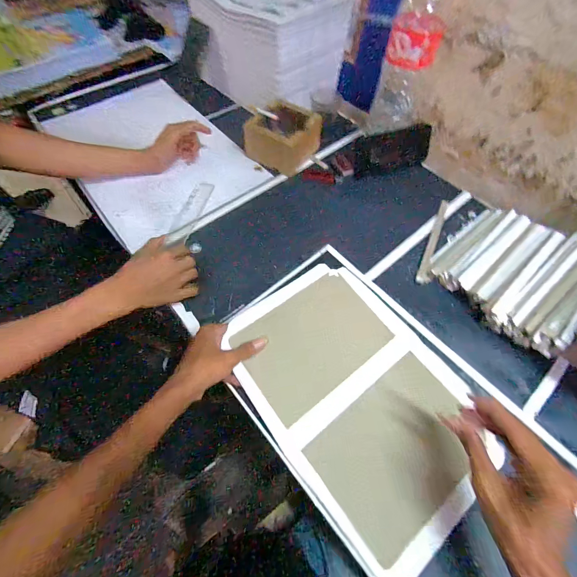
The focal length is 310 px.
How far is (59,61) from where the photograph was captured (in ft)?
2.495

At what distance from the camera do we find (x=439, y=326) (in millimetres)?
493

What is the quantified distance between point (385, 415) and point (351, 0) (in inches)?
31.22

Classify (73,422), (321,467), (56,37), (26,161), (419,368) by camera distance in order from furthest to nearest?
(56,37) > (26,161) > (419,368) > (321,467) > (73,422)

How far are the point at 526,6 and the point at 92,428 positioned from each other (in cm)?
81.0

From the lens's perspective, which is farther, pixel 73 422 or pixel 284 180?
pixel 284 180

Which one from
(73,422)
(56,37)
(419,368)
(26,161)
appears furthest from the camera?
(56,37)

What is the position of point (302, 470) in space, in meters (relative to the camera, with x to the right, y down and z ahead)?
(0.018, 0.223, 0.390)

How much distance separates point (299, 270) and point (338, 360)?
0.161 meters

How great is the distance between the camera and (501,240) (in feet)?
1.761

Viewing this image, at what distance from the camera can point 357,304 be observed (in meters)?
0.493

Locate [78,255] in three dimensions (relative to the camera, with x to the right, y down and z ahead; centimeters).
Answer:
(-41.2, -6.6, 59.1)

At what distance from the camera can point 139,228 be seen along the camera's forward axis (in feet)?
1.792

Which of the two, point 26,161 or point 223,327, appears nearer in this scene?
point 223,327

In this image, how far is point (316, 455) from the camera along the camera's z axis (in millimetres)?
401

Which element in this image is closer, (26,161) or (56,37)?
(26,161)

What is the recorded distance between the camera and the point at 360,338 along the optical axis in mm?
480

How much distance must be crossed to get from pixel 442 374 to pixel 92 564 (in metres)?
0.446

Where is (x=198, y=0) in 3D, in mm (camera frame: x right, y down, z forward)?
(-199, -640, 642)

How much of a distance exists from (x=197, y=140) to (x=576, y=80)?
0.660 m

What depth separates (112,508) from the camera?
0.301 metres

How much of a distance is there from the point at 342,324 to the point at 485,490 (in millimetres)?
248

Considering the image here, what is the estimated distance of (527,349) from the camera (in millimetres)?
447
